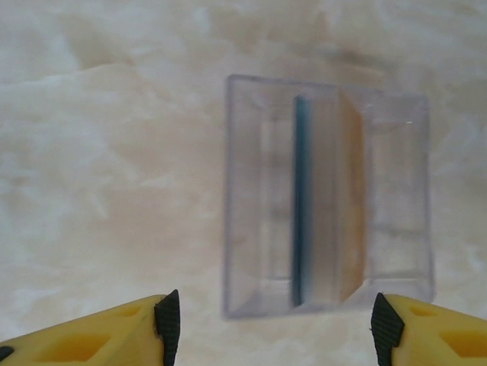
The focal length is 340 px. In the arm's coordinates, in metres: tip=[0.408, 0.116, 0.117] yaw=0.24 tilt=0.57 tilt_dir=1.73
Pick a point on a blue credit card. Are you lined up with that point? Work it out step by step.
Blue credit card: pixel (302, 225)
Where the gripper would land: (264, 264)
Gap right in the picture: about 0.023 m
Gap up in the picture: about 0.023 m
Picture right, in the arm's axes = (cos(yaw), sin(yaw)) = (cos(0.24), sin(0.24)) = (0.971, 0.238)
Picture up, in the arm's axes = (-sin(yaw), cos(yaw)) = (-0.238, 0.971)
Move = gap right * picture right + gap up * picture up = 0.023 * (0.971, 0.238) + 0.023 * (-0.238, 0.971) = (0.017, 0.028) m
New position = tip + move = (0.408, 0.116) + (0.017, 0.028) = (0.425, 0.144) m
Length of the move = sqrt(0.017^2 + 0.028^2) = 0.033 m
Lined up (within 0.02 m)? 0.033 >= 0.02, so no
